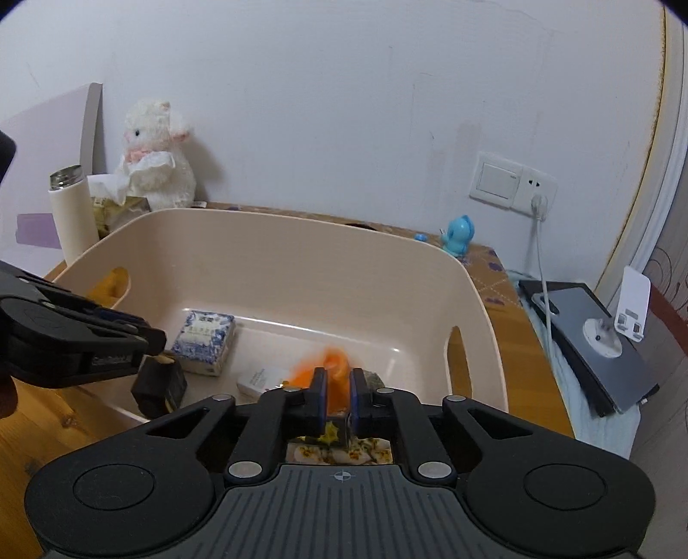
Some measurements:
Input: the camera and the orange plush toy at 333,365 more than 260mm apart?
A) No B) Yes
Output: A)
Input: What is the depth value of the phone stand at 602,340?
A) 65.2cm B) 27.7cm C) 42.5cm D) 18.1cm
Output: C)
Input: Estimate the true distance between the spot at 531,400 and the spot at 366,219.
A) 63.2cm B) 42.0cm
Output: B)
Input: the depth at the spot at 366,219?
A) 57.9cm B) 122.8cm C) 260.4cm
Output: A)
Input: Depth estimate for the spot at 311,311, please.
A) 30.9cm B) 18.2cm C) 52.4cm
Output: A)
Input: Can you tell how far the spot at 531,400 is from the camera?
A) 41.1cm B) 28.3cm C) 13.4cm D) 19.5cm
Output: B)
